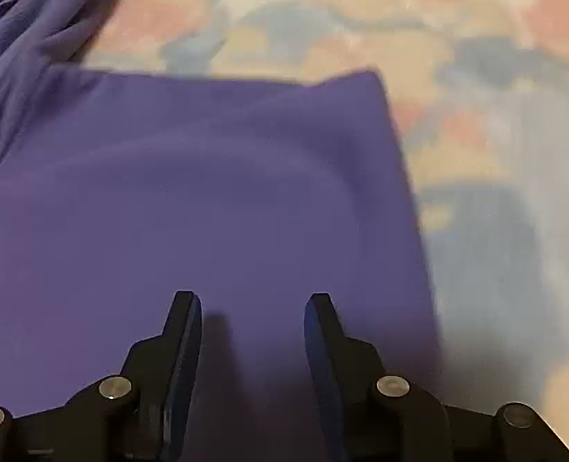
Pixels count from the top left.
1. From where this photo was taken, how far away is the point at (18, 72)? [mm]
About 208 millimeters
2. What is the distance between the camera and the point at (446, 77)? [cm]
About 20.5 centimeters
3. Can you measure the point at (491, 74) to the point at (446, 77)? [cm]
About 2.8 centimeters
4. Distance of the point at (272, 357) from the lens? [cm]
About 13.9 centimeters
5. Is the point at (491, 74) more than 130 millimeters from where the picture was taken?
Yep
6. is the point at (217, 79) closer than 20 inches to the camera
Yep
